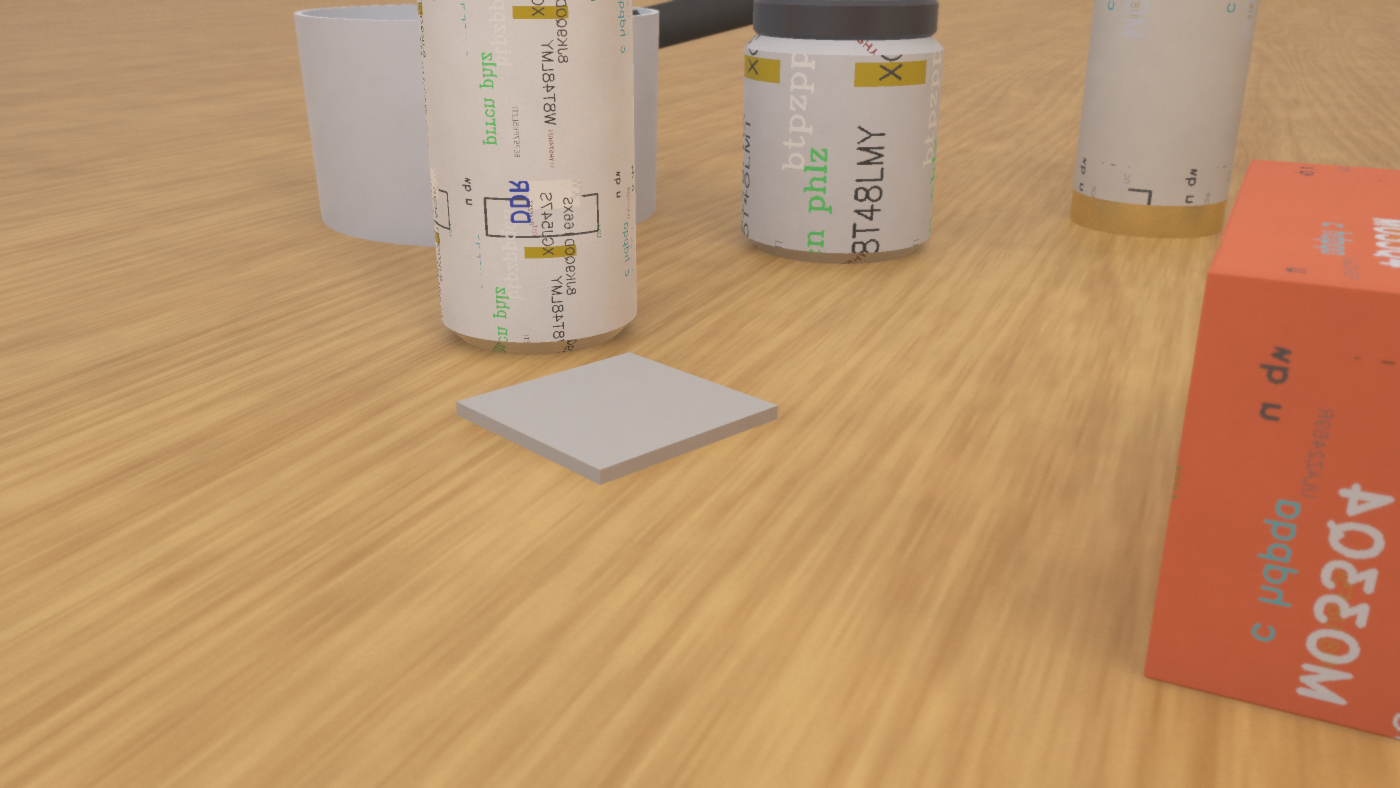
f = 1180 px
How much farther the jar at (841, 128) is than the tile at (616, 415) from the camera: 14.8 cm.
How much farther the surface at (99, 521) is than the surface at (796, 622) from the camera: 3.9 cm.
How much farther the surface at (916, 251) is than the surface at (1362, 569) from the camera: 32.6 cm.
How much farther the surface at (746, 28) is than the surface at (811, 110) from the camera: 149.8 cm.
